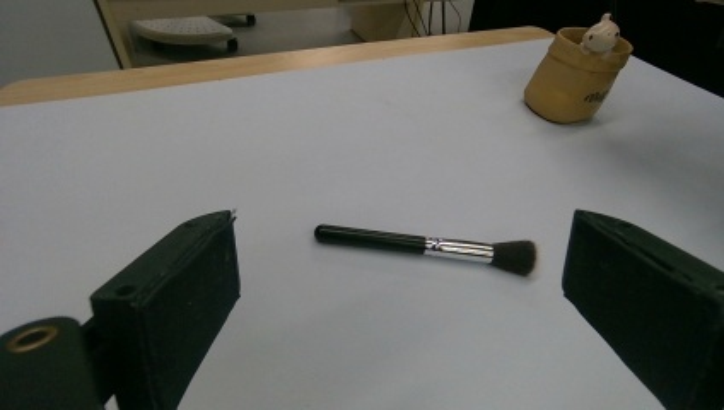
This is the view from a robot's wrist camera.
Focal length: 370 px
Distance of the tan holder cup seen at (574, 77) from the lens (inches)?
14.3 inches from the camera.
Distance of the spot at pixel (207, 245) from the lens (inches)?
3.0 inches from the camera.
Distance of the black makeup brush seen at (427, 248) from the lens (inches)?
9.7 inches from the camera.
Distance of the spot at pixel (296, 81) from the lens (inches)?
16.0 inches from the camera.
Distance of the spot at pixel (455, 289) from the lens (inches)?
9.2 inches from the camera.
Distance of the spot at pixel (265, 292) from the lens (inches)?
8.6 inches from the camera.
